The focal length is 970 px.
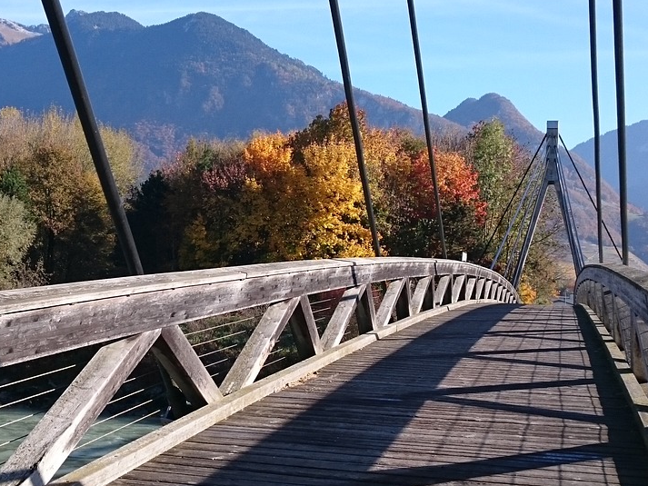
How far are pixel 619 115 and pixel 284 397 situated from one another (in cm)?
461

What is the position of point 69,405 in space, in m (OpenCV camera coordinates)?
(-0.82, 0.53, 3.06)

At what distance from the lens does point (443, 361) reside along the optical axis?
6.73 meters

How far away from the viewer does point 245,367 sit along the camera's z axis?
4.70 meters

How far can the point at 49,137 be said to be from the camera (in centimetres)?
4549

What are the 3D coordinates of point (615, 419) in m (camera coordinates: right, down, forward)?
(1.37, 0.83, 4.69)

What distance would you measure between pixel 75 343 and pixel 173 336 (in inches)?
30.4

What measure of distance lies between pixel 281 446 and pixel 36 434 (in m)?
1.17

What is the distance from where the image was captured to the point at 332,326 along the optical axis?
654cm

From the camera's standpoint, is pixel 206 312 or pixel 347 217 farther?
pixel 347 217

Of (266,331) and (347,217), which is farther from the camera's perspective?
(347,217)

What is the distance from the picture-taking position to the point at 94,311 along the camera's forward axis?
3206 mm

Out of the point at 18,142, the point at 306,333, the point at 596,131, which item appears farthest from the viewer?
the point at 18,142

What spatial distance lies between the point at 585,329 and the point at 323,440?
21.3 feet

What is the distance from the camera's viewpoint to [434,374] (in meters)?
6.02

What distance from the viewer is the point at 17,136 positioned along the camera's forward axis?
151ft

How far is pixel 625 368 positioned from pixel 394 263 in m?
2.77

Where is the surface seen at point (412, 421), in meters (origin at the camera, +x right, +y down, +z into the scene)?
(0.40, 0.82, 4.50)

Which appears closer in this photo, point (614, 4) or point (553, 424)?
point (553, 424)

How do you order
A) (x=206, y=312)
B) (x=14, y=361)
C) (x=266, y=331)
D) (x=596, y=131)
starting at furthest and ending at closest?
1. (x=596, y=131)
2. (x=266, y=331)
3. (x=206, y=312)
4. (x=14, y=361)

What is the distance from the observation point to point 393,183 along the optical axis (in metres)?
41.6

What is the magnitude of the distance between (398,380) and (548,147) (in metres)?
30.6

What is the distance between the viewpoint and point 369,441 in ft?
13.3
